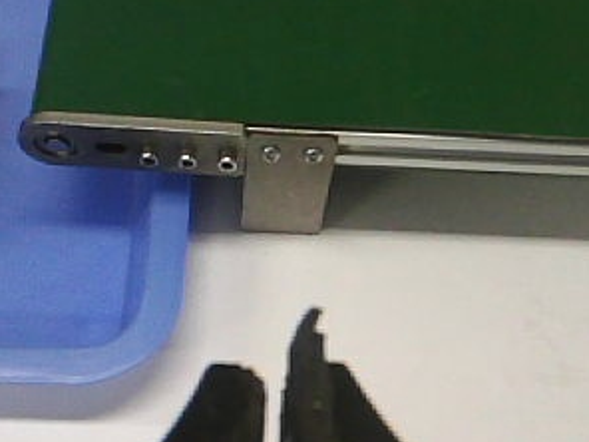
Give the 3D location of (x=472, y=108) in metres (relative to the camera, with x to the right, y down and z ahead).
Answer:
(0.066, -0.042, 0.361)

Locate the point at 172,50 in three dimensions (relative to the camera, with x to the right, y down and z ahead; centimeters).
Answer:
(-4.6, -6.4, 36.3)

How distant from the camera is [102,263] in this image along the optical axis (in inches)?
15.27

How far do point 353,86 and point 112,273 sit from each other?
12.0cm

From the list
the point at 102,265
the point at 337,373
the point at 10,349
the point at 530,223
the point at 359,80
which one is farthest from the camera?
the point at 530,223

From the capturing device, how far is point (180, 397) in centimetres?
36.5

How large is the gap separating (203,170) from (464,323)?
12.4 cm

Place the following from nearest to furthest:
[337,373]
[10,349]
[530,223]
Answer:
[337,373] → [10,349] → [530,223]

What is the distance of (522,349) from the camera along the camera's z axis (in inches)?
15.43

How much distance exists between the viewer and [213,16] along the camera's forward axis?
37.4cm

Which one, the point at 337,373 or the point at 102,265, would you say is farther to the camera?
the point at 102,265

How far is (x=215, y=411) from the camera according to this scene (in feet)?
0.33

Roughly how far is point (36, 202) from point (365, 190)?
0.14 m

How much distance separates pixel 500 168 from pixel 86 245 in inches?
6.52

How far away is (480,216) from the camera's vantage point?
0.42 m

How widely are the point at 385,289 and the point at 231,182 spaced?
0.259 ft

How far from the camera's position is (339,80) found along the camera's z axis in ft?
1.19

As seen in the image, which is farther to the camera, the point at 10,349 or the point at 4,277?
the point at 4,277

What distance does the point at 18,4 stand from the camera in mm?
454

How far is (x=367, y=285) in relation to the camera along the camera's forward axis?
1.312 feet

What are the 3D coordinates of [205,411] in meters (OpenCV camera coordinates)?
(-0.009, 0.019, 0.101)

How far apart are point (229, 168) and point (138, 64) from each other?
0.168ft

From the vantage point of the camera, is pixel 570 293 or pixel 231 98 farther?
pixel 570 293
